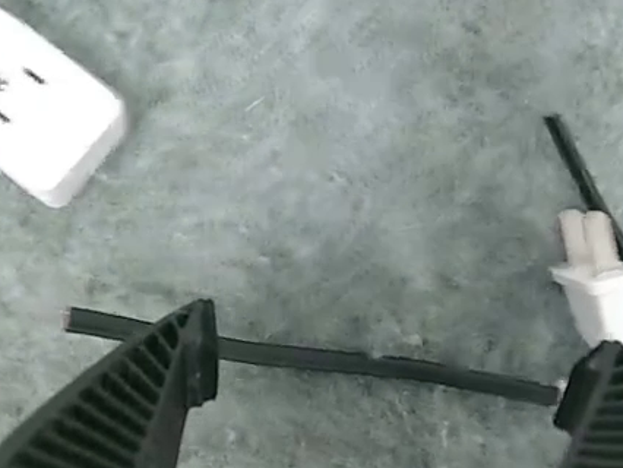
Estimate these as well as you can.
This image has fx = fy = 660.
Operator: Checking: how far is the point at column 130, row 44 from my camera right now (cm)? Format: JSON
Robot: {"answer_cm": 17.7}
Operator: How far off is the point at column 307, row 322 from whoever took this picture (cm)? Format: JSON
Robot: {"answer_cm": 17.7}
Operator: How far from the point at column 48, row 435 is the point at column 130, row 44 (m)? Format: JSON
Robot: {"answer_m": 0.120}
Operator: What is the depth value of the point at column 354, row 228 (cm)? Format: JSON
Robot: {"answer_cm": 18.3}
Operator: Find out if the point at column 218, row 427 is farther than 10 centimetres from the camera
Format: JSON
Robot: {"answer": true}
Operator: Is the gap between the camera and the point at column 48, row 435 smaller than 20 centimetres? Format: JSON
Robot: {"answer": true}
